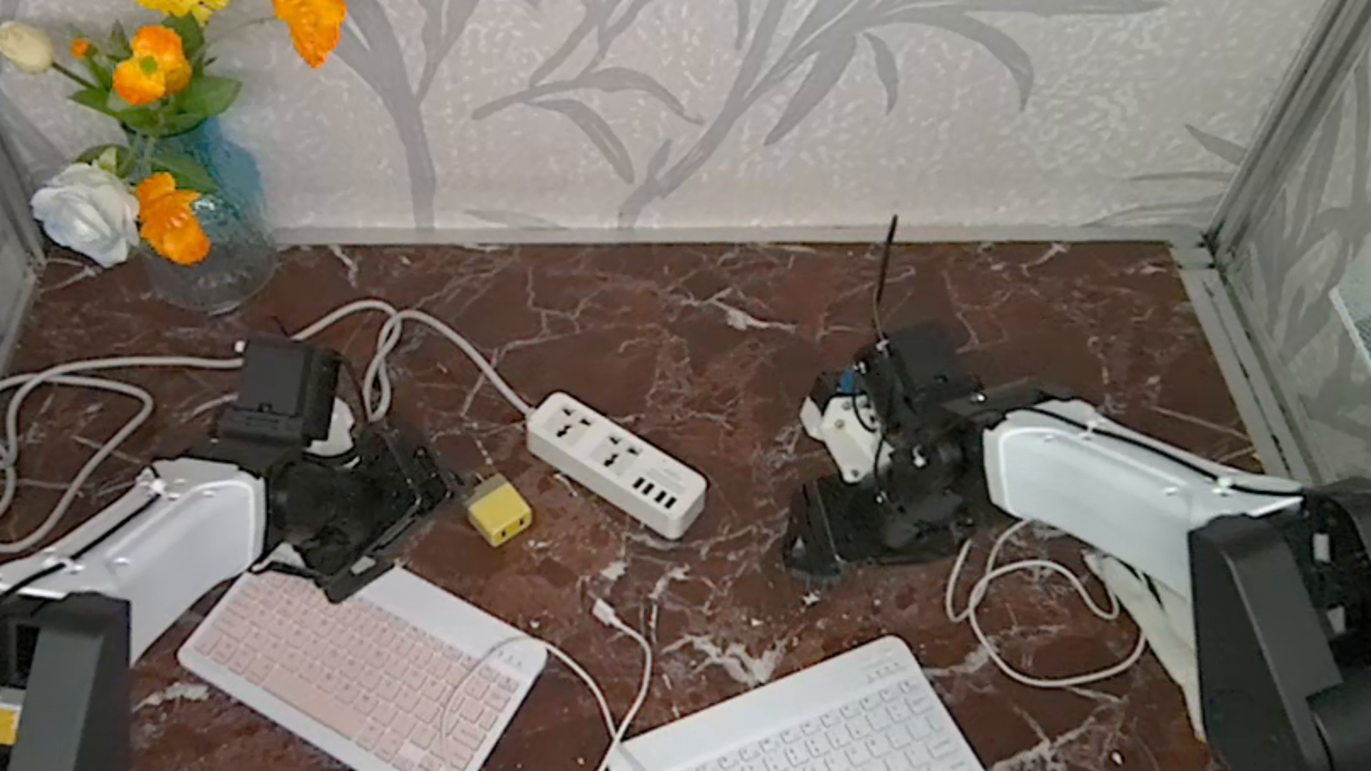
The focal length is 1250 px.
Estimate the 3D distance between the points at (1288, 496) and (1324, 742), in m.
0.11
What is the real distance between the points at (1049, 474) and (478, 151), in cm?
68.6
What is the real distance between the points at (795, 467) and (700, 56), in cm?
37.6
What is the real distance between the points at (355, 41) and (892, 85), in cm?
49.0
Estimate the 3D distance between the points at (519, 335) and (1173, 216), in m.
0.68
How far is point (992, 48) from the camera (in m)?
1.11
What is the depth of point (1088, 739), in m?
0.91
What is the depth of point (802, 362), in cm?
114.7
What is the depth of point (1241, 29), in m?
1.10
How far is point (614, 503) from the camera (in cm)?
103.4
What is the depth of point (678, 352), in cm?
114.5
